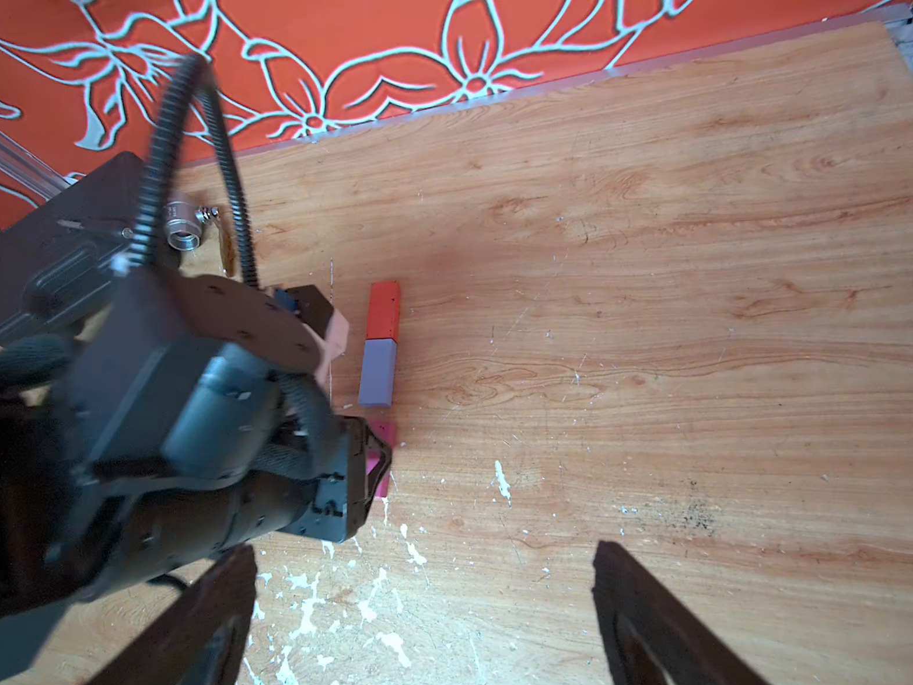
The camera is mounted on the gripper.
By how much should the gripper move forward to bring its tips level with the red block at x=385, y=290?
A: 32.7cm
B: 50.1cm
A
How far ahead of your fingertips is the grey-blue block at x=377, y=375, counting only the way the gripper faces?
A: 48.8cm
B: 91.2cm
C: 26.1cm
C
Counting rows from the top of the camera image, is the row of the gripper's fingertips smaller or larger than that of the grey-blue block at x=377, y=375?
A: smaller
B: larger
B
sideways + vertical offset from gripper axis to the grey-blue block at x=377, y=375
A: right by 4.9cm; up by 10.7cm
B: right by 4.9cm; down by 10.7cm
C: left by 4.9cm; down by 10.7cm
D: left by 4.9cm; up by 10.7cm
C
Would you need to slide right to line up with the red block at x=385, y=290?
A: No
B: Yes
A
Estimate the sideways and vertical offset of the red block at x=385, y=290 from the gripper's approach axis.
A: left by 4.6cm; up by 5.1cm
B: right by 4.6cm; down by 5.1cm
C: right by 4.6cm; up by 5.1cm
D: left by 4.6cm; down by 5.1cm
D
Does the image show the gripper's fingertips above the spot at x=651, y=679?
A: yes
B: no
A
